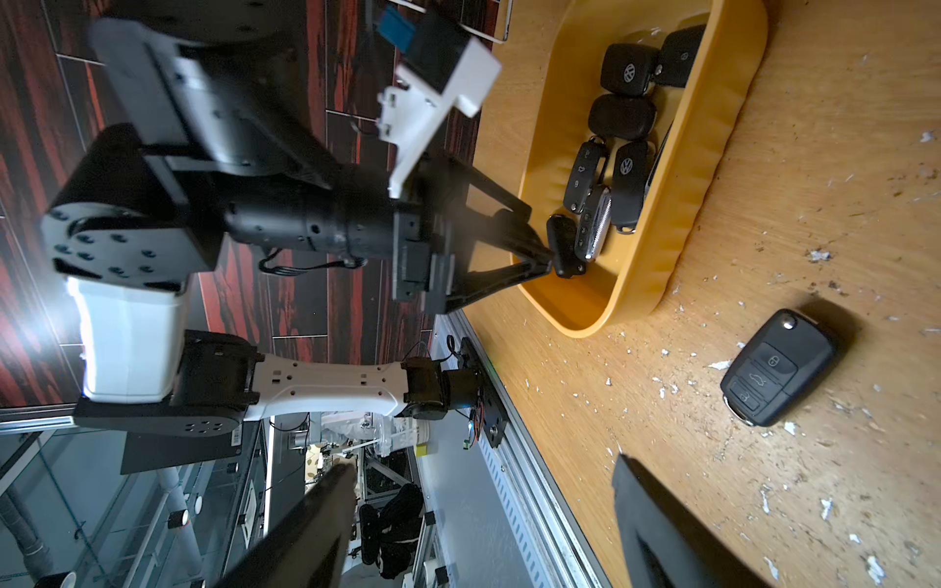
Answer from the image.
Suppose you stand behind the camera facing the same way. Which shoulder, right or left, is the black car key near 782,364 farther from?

left

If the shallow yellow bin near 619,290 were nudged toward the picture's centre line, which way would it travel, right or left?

left

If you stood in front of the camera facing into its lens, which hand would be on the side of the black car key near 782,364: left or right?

left

